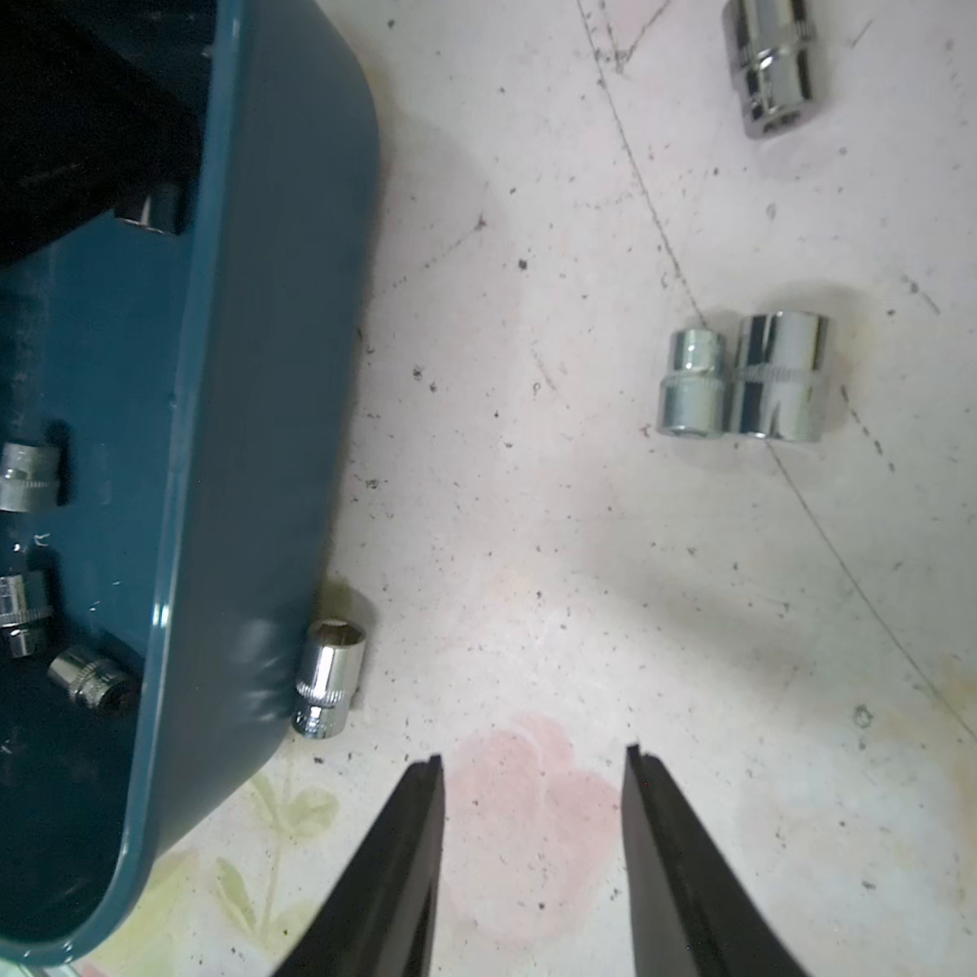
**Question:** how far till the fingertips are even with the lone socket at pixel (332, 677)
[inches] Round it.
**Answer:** 2 in.

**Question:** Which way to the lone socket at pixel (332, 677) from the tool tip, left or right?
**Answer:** Left.

